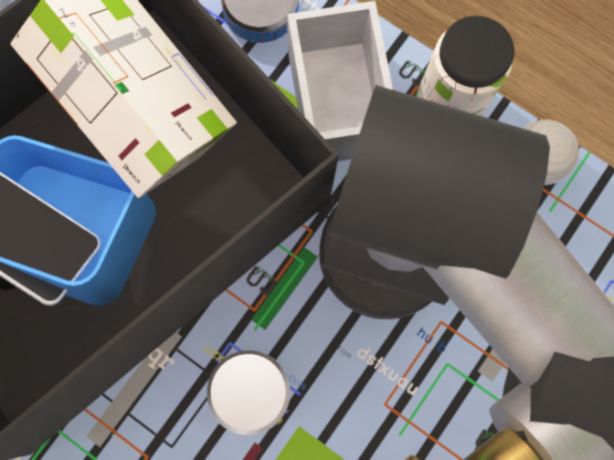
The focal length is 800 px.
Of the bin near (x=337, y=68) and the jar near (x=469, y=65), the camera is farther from the bin.
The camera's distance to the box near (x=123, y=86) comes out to 25.9 inches.
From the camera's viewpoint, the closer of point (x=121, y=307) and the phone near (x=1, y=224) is the phone near (x=1, y=224).
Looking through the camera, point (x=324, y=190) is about 30.8 inches away.
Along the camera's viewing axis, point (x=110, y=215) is 29.7 inches out.
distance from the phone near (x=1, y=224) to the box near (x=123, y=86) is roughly 6.8 inches
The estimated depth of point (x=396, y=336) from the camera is 32.8 inches.
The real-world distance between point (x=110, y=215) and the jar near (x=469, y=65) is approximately 14.3 inches.
